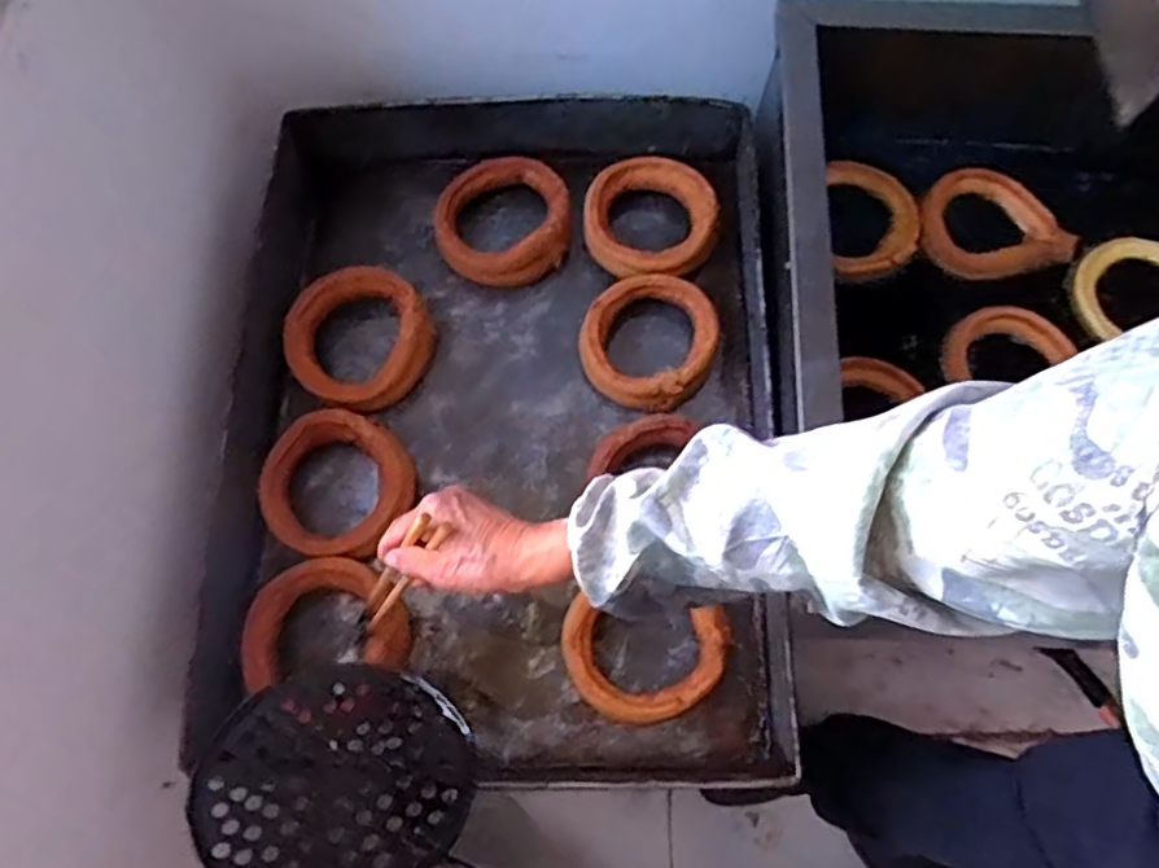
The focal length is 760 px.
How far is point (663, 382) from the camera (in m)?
0.871
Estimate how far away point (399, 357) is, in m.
0.891
